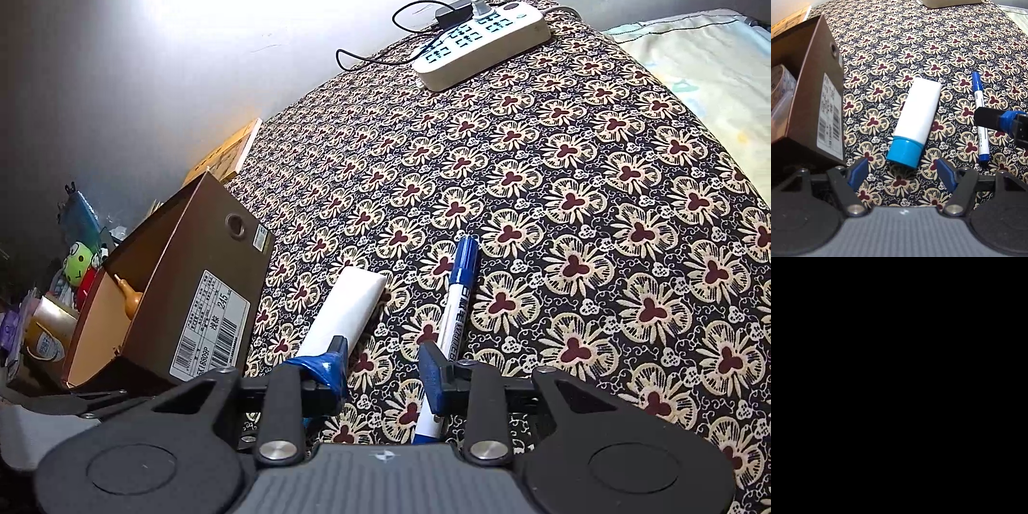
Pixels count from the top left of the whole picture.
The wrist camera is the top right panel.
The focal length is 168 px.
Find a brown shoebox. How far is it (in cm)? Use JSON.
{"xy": [815, 105], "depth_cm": 15.5}
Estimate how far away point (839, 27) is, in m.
0.344
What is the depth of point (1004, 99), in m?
0.224
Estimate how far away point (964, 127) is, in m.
0.214
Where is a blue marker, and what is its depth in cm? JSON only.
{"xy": [982, 140], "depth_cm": 19.1}
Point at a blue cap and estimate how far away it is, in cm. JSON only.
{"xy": [906, 152], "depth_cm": 18.6}
